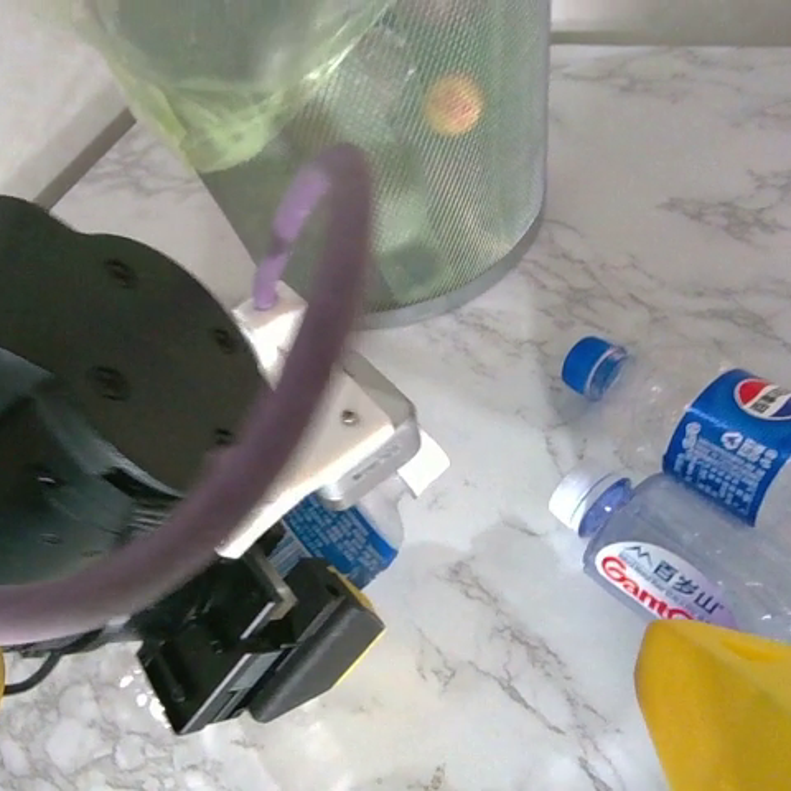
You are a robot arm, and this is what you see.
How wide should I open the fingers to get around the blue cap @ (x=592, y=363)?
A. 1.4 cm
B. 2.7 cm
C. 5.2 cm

B

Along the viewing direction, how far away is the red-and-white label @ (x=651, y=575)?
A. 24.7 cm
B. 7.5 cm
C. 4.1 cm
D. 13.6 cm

A

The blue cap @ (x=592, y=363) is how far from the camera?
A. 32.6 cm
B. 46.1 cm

A

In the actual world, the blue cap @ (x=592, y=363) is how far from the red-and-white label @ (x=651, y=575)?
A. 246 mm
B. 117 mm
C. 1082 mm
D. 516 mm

B

